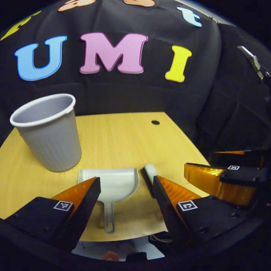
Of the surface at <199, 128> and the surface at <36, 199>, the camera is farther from the surface at <199, 128>.
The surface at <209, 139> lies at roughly 0.807 m from the camera.
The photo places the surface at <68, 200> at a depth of 0.079 m.
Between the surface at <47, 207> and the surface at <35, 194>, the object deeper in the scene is the surface at <35, 194>.
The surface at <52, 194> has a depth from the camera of 0.218 m.
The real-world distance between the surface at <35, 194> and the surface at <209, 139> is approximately 1.045 m.
